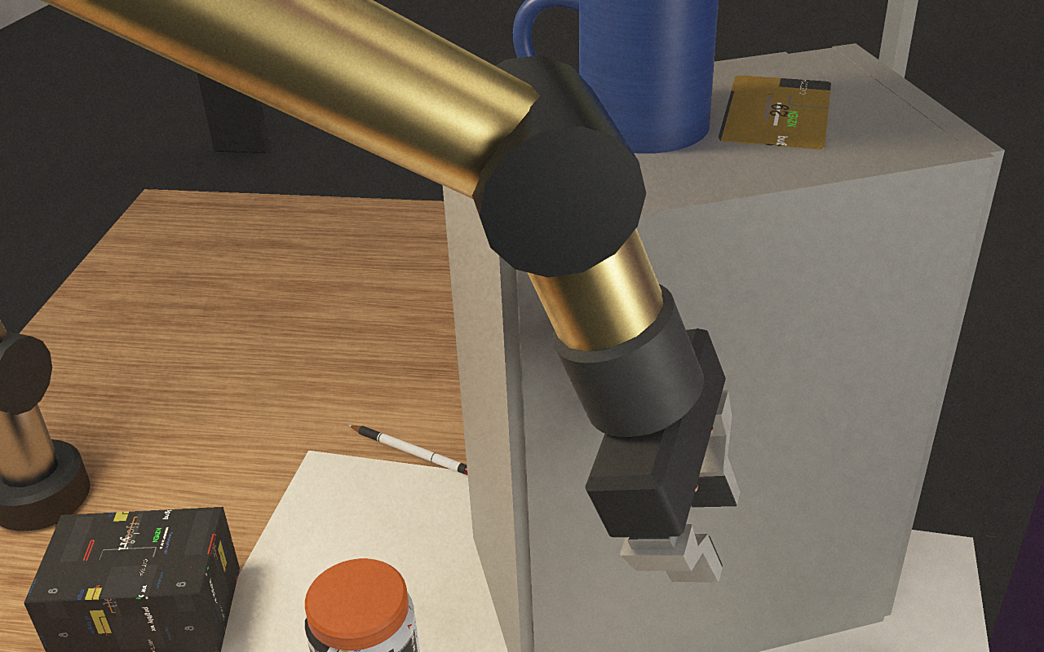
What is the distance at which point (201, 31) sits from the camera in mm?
314

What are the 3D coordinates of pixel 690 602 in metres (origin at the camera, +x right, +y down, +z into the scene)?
(0.105, 0.173, 0.686)

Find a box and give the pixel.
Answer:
(135, 582)

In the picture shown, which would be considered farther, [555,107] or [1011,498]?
[1011,498]

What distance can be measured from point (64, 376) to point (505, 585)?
532 mm

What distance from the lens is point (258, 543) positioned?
83.2 centimetres

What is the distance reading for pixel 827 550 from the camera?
0.692 m

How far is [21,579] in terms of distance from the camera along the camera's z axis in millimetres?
811

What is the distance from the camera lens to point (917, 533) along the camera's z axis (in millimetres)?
816

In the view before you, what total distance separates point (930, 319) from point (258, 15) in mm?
420

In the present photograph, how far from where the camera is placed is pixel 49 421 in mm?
958

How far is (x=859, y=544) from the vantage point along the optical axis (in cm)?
69.7

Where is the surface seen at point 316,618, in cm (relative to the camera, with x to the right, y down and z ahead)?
(-12.1, 17.2, 64.3)

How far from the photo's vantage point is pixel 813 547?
27.02 inches

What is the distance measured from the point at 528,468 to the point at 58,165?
2.753 meters

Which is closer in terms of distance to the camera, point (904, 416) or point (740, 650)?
point (904, 416)

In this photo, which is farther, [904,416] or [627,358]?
[904,416]

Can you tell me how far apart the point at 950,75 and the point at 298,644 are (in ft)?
9.958

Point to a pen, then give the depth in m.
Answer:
(411, 449), 0.902 m
